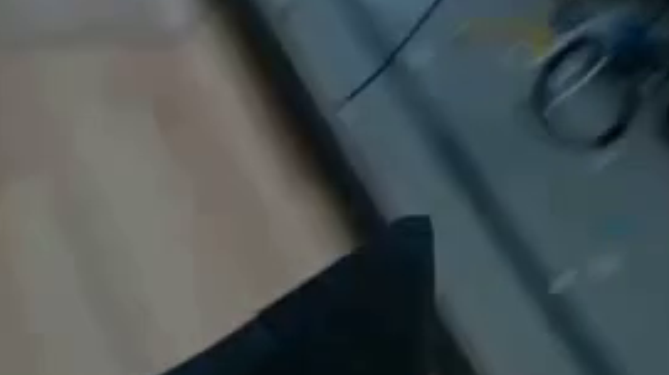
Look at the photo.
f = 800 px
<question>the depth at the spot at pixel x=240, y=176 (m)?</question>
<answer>0.445 m</answer>
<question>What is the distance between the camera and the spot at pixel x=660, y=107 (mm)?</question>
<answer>2358 mm</answer>
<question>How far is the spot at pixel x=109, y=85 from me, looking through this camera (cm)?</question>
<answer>45.0 cm</answer>
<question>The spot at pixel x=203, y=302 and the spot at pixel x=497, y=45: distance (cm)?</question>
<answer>195.7 cm</answer>
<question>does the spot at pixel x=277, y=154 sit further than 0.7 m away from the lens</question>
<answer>no</answer>
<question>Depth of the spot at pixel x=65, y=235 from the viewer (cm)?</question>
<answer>38.5 cm</answer>
